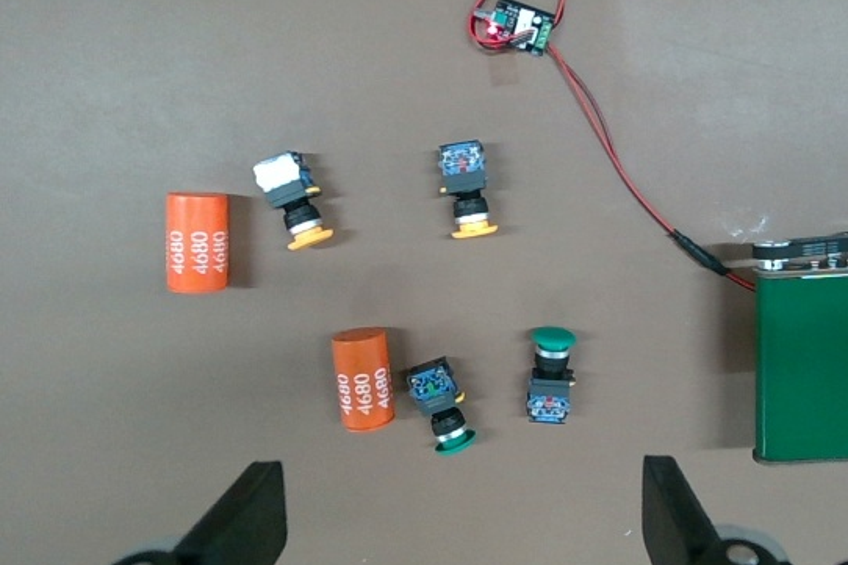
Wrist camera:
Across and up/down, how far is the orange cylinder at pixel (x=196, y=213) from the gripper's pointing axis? 9.5 inches to the left and 2.3 inches up
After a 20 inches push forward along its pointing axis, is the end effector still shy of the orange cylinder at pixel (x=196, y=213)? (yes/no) no
